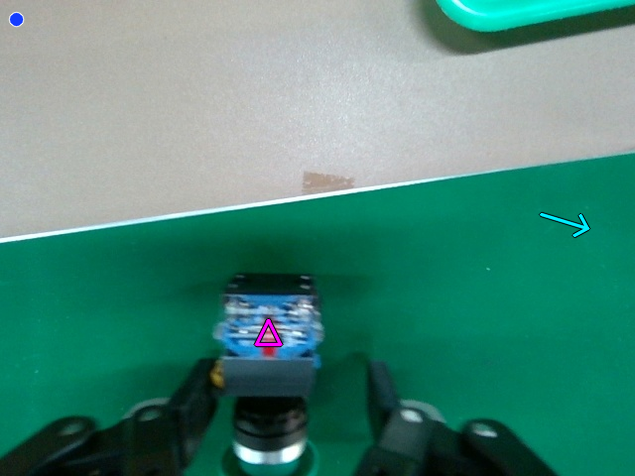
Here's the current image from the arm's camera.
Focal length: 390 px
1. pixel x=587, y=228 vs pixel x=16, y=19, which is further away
Pixel x=16, y=19
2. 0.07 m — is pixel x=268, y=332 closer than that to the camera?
No
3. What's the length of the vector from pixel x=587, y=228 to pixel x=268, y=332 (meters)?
Approx. 0.134 m
